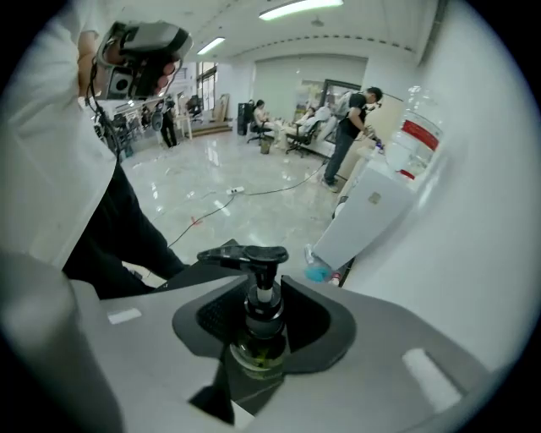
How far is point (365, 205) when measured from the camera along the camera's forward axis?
25.07 inches

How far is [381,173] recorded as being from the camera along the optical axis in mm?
505

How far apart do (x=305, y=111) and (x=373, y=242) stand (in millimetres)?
3928

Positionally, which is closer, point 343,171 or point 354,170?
point 354,170

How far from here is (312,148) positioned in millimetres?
3162

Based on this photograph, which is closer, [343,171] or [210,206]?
[210,206]

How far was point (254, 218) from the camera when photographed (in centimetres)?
138.9

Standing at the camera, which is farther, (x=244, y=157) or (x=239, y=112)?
(x=239, y=112)

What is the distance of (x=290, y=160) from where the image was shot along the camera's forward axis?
2.75 m

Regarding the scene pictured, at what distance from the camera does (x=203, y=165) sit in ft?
6.91

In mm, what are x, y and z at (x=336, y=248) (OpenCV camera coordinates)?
(529, 268, 926)

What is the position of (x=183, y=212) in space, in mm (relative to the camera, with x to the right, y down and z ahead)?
(-972, -20, 1298)

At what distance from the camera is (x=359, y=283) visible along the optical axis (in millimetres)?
642

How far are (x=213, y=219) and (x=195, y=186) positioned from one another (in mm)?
729

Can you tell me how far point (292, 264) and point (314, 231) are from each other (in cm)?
49.2

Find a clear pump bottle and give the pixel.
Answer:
(253, 255)

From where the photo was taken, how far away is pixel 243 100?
3343 millimetres

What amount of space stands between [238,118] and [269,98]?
132.3cm
